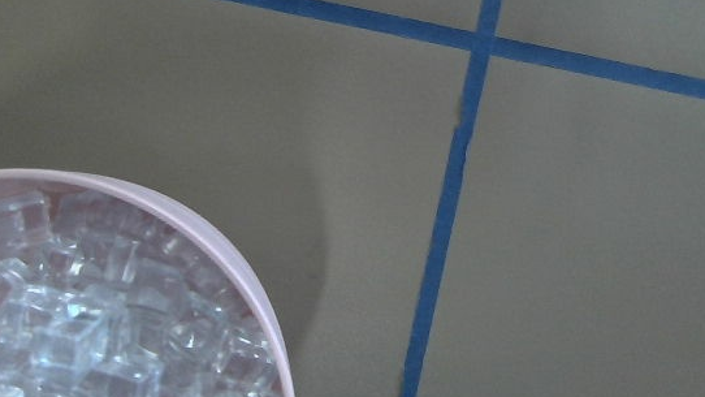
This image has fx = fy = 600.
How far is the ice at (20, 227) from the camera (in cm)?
28.2
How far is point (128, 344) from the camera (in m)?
0.265
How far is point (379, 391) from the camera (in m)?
0.326
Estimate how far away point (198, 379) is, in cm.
25.6
